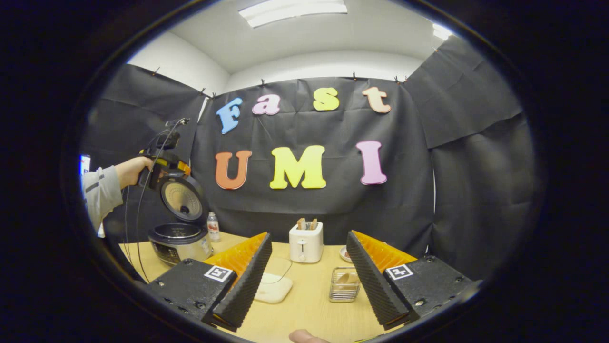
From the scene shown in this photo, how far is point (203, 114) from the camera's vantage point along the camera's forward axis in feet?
3.751

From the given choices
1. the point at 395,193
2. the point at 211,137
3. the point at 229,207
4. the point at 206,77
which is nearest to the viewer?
the point at 395,193

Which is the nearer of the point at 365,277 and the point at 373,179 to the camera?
the point at 365,277

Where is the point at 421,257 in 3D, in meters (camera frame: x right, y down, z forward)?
(0.835, 0.676, 0.703)

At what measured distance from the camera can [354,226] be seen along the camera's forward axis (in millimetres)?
844

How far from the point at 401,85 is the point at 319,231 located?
151.0 centimetres

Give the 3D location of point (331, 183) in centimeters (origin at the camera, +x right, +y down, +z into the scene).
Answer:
(15.9, 6.3, 91.6)

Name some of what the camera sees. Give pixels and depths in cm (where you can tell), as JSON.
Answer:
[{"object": "rice cooker", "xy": [180, 240]}, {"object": "wooden table", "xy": [309, 309]}, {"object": "white toaster", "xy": [305, 242], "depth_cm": 54.0}, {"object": "wire chopstick holder", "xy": [345, 286]}]

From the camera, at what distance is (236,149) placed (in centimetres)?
104.3

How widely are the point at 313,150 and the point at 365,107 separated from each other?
565mm

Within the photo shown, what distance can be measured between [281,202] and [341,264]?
1.845ft

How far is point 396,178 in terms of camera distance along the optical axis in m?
0.850

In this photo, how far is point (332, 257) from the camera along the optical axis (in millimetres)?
592

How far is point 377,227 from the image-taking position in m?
0.817

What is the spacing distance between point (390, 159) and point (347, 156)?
0.955 ft

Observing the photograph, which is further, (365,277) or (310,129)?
(310,129)

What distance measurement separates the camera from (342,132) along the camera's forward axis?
98.9 centimetres

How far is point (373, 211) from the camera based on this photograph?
84.0 centimetres
